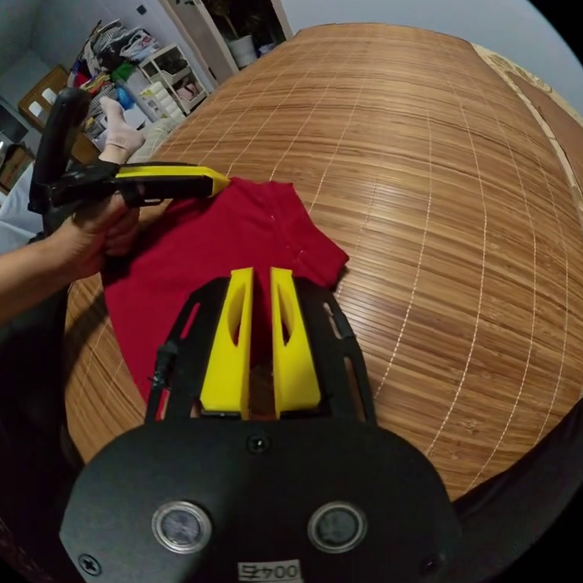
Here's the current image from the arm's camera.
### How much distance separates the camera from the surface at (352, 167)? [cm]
~22 centimetres

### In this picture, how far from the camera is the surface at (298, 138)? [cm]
~26 centimetres

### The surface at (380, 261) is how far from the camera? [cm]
~18 centimetres

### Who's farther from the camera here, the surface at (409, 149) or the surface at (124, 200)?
the surface at (409, 149)

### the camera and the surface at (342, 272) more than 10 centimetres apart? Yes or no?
yes

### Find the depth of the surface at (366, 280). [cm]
~18 centimetres

